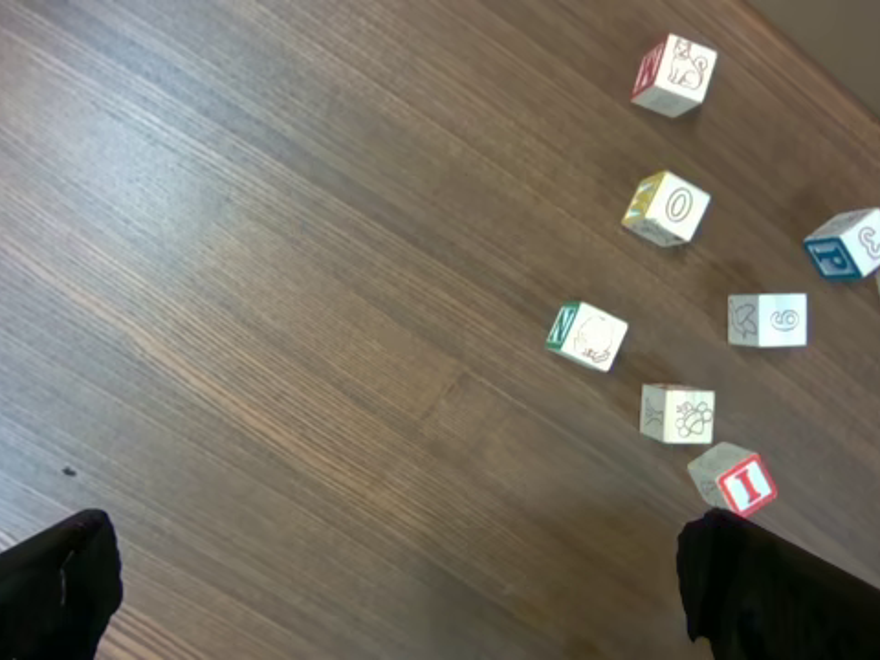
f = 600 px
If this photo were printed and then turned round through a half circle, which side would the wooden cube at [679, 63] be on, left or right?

left

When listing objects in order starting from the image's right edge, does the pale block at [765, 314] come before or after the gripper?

before

